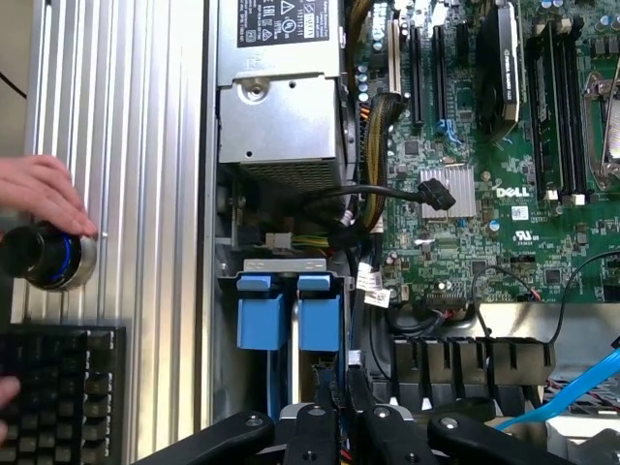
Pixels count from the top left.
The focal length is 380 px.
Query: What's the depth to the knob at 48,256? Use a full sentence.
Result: Along the camera's viewing axis, the knob at 48,256 is 344 millimeters out.
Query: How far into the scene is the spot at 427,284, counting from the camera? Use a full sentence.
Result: In this image, the depth of the spot at 427,284 is roughly 325 millimeters.
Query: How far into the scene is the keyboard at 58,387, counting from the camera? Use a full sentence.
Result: The picture puts the keyboard at 58,387 at a depth of 344 millimeters.
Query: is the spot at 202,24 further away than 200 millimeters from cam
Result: yes
